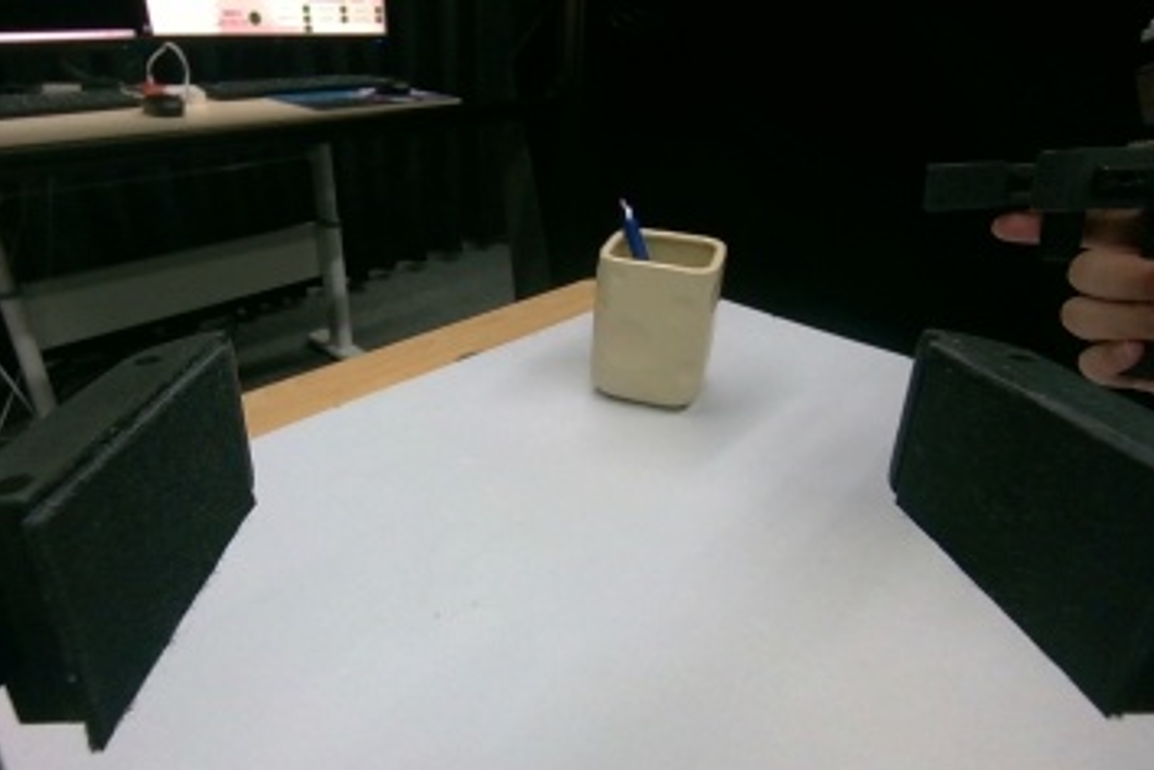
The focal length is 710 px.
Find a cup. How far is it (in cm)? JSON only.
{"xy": [660, 314], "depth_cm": 47.5}
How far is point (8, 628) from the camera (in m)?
0.061
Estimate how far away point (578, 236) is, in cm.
132.0
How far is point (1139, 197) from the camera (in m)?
0.273
